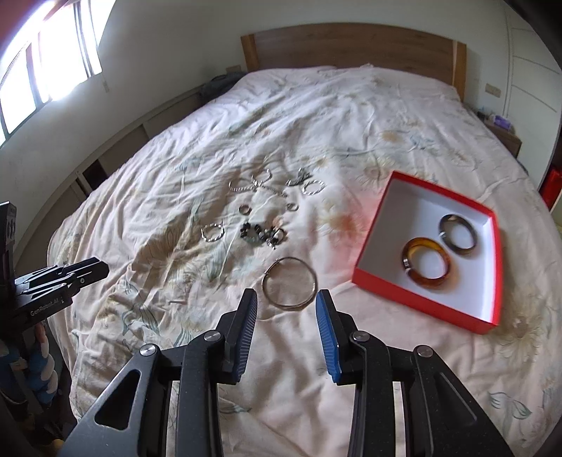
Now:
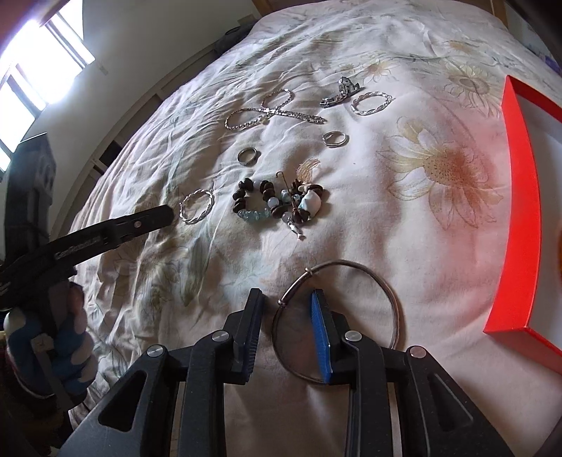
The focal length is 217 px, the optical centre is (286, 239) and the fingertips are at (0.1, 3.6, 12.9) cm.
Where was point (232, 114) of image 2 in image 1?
[233, 180]
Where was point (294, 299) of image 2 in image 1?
[271, 272]
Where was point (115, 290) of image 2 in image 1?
[148, 276]
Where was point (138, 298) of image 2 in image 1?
[170, 281]
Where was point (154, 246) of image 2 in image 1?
[184, 252]
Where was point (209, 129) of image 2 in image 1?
[219, 187]
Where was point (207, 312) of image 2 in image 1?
[224, 284]
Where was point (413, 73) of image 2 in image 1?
[340, 169]
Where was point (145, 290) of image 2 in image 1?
[178, 276]
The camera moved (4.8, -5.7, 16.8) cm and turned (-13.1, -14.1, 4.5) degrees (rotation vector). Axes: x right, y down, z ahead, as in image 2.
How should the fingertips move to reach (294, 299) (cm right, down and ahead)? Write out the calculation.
In image 1: (271, 272)
Lens distortion: small
With the camera's turn undone = (271, 272) rotated by (13.1, 14.1, -4.5) degrees = (326, 221)
Disparity in y = 221 - 299 = -78 px
Pixels from centre = 221 - 239 = -18 px
Depth = (focal length * move down - pixels from centre * move ahead) / disparity = (217 * (-5.7) - (-18) * 16.8) / (-78) = (-1236.9 - (-302.4)) / (-78) = -934.5 / (-78) = 12.0 cm
Right of the camera = (x - centre x) * depth / focal length = (294 - 286) * 12.0 / 217 = 0.4 cm
Down from the camera = (y - centre y) * depth / focal length = (299 - 239) * 12.0 / 217 = 3.3 cm
Offset = (right, down, depth) - fingertips = (0.4, 3.3, 12.0) - (0.1, 3.6, 12.9) = (0.3, -0.3, -0.9) cm
Would the fingertips close on that exact spot? yes
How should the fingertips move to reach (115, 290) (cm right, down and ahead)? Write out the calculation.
In image 1: (148, 276)
Lens distortion: too large to triangulate
Depth by eye: about 17.9 cm
Right of the camera: about -18.8 cm
Down from the camera: about 5.6 cm
Offset = (right, down, depth) - fingertips = (-18.8, 5.6, 17.9) - (0.1, 3.6, 12.9) = (-18.9, 2.0, 5.0) cm
Would the fingertips close on that exact spot? no
